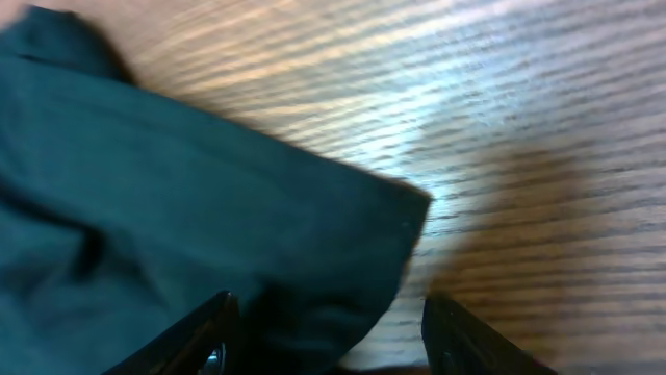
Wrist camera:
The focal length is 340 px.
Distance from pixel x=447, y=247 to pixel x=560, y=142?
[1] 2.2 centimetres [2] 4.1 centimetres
2

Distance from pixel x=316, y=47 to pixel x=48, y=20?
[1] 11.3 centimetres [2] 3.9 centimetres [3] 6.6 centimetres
1

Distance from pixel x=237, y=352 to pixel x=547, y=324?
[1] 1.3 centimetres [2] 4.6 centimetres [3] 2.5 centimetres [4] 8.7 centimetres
4

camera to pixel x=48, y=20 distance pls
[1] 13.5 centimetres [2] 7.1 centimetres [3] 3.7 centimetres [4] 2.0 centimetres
1

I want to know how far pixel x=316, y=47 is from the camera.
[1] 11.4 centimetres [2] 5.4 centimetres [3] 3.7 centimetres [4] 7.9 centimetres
1

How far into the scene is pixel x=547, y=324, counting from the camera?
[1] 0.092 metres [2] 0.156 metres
1

